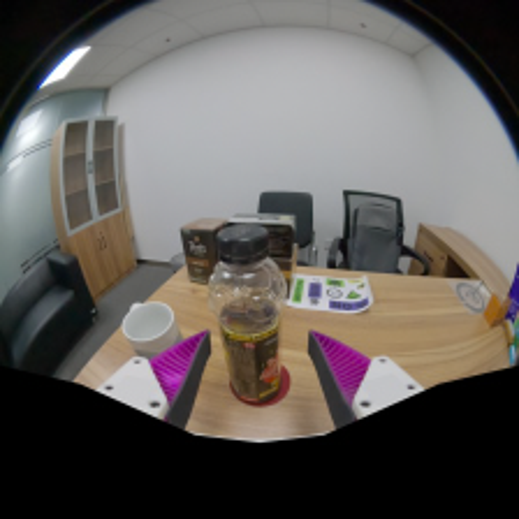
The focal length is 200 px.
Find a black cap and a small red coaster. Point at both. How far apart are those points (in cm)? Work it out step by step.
Black cap: at (244, 244), depth ≈ 13.4 cm
Small red coaster: at (281, 390), depth ≈ 24.6 cm
Gap across the image ≈ 20.4 cm
Depth gap = 24.6 - 13.4 = 11.2 cm
Straight-line distance = √(gap across the image² + depth gap²) = √(20.4² + 11.2²) = 23.3 cm
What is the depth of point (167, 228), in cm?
194.0
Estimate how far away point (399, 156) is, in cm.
115.7
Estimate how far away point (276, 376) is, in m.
0.208
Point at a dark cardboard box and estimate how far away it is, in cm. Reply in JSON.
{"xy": [200, 253], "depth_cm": 46.9}
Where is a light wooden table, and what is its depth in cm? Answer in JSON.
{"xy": [395, 313], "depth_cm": 36.8}
